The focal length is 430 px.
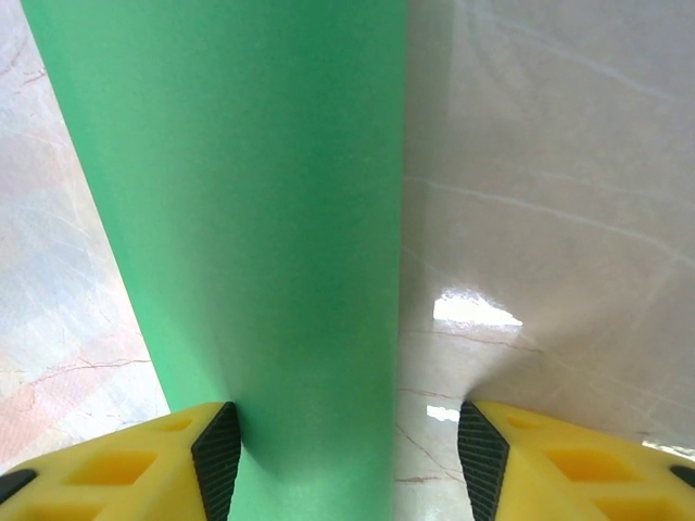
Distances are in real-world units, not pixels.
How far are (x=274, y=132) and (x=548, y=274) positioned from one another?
50 mm

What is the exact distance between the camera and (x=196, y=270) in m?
0.09

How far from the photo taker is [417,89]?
65mm

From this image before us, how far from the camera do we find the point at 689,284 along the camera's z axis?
0.06 meters

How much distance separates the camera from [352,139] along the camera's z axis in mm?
65

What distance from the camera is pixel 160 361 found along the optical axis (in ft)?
0.42

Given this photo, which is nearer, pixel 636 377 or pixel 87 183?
pixel 636 377

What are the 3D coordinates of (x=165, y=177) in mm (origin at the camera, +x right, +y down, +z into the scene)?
(-34, -16, 82)

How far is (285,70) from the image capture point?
0.204 feet

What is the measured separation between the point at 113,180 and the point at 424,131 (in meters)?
0.07

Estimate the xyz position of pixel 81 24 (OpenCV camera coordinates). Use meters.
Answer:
(-0.048, -0.044, 0.078)

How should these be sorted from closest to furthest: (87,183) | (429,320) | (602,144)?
(602,144), (429,320), (87,183)

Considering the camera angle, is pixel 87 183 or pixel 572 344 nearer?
pixel 572 344

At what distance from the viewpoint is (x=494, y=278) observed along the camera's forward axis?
0.07 metres

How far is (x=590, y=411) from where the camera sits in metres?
0.08

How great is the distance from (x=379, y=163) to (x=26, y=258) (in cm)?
13.7

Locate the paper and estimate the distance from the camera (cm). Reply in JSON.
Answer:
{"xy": [250, 217], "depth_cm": 7.6}

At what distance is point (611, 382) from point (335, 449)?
0.197ft
